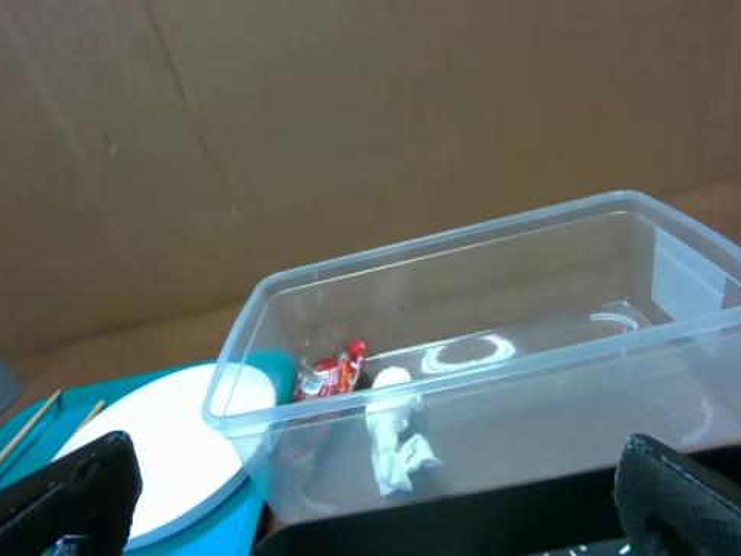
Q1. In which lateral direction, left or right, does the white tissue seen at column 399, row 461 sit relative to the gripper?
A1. That's right.

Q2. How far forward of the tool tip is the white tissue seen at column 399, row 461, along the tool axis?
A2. That'd be 148 mm.

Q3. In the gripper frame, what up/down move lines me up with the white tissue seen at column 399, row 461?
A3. Move the gripper 147 mm down.

